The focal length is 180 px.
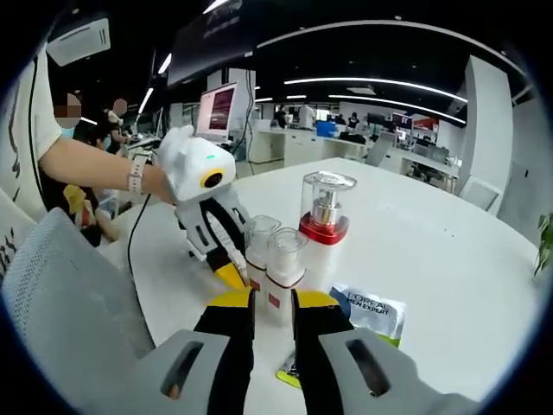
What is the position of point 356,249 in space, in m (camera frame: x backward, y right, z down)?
(-0.310, 0.154, 0.077)

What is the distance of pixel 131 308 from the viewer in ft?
0.574

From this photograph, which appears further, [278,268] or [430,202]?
[430,202]

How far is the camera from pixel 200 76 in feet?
1.917

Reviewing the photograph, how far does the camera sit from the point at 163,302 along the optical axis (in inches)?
7.69

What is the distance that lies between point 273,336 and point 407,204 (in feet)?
1.889

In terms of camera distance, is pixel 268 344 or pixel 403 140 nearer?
pixel 268 344

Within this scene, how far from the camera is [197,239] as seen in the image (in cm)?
19.2

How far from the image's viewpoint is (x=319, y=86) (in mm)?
4422

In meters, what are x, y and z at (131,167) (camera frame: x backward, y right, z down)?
(-0.198, -0.202, -0.058)

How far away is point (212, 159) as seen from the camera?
0.168 meters

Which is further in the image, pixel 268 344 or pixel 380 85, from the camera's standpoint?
pixel 380 85

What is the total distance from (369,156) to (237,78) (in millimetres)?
3517

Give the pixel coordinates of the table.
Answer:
(449,259)

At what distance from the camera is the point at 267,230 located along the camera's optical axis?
6.09 inches

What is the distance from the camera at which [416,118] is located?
136.32 inches

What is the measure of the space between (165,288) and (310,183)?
24.7 centimetres

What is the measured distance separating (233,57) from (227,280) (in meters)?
0.631
